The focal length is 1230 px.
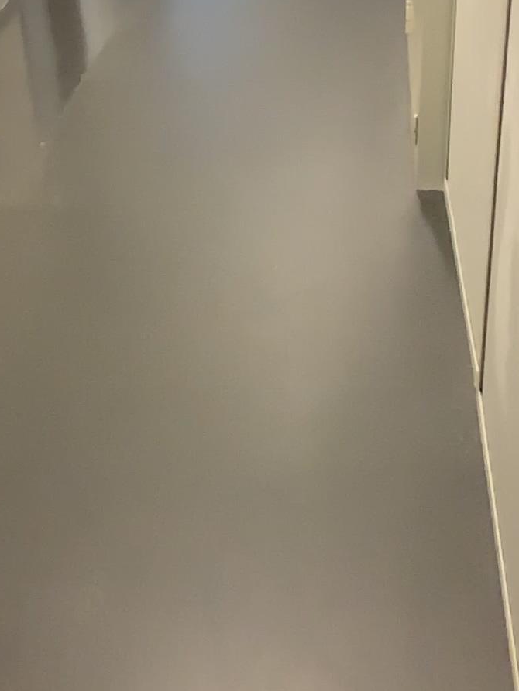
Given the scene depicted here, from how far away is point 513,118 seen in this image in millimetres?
1975

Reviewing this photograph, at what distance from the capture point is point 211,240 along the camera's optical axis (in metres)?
3.15

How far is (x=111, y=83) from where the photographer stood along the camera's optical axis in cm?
411

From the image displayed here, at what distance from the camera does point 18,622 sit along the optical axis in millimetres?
2020

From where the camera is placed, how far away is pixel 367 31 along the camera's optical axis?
4.55 metres

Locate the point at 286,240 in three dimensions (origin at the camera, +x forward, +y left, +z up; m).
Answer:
(3.13, -0.07, 0.27)

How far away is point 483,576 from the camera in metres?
2.08

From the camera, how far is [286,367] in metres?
2.63

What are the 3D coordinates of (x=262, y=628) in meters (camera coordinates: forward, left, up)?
(2.00, -0.01, -0.46)

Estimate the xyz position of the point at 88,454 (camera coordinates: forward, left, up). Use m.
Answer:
(2.40, 0.33, -0.21)

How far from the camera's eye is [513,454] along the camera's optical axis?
78.1 inches

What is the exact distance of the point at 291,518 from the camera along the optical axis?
2.22m
